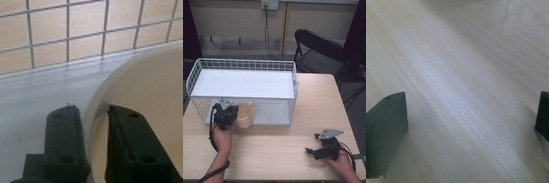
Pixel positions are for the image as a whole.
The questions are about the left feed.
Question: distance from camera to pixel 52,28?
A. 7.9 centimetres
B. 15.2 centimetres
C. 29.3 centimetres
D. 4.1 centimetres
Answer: C

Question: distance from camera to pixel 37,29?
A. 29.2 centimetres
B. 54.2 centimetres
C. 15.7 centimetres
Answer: A

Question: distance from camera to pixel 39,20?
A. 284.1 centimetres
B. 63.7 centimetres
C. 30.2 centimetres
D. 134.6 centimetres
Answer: C

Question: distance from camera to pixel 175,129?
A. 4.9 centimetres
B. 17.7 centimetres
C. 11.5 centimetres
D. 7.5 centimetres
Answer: B

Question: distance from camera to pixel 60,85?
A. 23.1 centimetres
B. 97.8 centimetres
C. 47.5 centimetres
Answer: A

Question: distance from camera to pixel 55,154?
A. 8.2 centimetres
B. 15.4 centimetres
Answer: A

